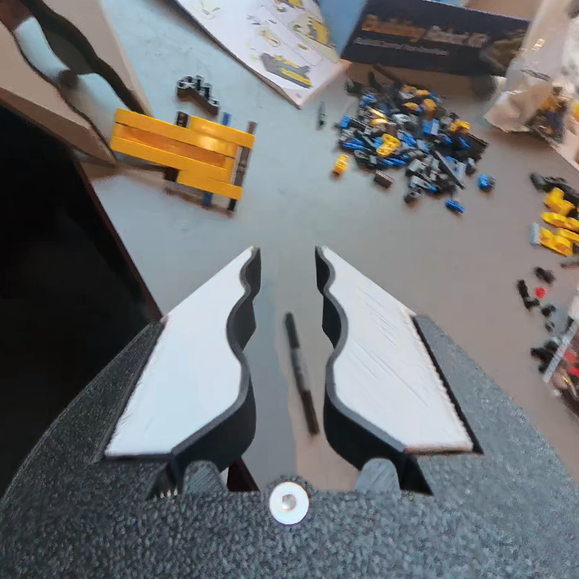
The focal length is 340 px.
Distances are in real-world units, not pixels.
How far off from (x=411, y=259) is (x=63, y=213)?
0.376 metres

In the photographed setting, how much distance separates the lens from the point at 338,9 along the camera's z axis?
29.4 centimetres

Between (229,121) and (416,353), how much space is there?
224 mm

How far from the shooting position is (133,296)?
0.405 metres

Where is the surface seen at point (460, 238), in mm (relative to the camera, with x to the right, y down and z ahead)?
(141, -42, 277)

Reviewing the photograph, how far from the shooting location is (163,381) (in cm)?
7.6

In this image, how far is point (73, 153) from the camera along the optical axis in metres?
0.201

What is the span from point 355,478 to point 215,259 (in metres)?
0.147

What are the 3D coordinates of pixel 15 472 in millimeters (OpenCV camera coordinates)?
(-165, 111, 207)

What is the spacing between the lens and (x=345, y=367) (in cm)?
8.0

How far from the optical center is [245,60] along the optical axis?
0.880 feet

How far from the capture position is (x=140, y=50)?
24.2 cm

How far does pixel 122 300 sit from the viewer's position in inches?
14.80

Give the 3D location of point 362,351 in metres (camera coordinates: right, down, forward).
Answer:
(0.018, 0.015, 0.085)

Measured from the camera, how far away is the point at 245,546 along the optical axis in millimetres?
47

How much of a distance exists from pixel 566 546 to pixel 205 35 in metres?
0.340

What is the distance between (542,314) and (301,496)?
30.2 cm
